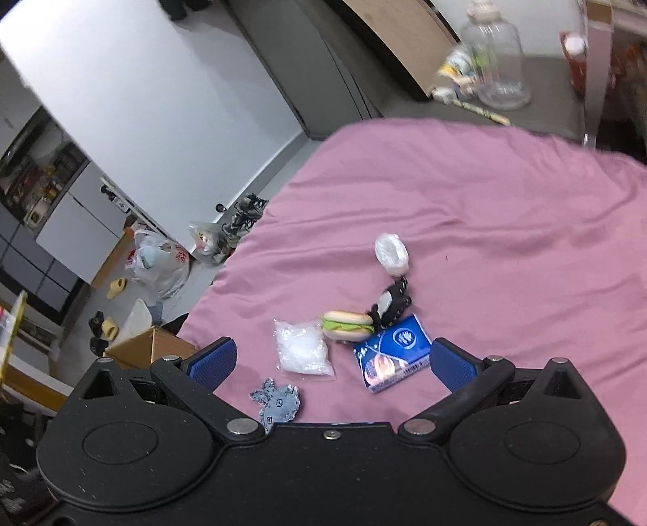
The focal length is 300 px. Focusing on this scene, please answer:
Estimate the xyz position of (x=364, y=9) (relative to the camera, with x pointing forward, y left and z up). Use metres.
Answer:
(0.483, -0.068, 0.567)

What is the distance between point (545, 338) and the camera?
0.713 ft

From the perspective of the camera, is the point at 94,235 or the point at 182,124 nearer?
the point at 182,124

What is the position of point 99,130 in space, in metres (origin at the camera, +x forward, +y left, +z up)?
(0.834, 0.923, 0.540)

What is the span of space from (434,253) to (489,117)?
0.322 m

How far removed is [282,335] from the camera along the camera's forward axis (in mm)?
326

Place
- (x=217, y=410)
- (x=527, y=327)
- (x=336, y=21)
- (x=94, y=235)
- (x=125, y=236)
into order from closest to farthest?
(x=217, y=410) < (x=527, y=327) < (x=336, y=21) < (x=94, y=235) < (x=125, y=236)

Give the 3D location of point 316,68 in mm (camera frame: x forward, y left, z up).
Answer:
(1104, 73, 855)

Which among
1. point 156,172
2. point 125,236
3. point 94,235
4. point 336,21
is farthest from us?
point 125,236

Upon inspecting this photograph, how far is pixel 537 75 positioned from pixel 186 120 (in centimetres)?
129.0

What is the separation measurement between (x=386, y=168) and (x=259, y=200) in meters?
0.923

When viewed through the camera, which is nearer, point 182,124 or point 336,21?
point 336,21

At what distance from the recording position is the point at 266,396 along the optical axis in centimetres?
32.1

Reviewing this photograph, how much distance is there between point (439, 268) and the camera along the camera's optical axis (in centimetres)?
31.2

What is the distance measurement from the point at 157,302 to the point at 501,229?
1.535 m

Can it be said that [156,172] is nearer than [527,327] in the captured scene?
No

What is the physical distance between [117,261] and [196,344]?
2133mm

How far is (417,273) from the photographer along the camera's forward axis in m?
0.322

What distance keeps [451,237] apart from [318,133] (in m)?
1.388

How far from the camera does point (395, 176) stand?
418 millimetres

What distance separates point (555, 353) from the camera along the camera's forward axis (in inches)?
8.06

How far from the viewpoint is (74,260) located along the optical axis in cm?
172.1

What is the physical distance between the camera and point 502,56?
37.8 cm
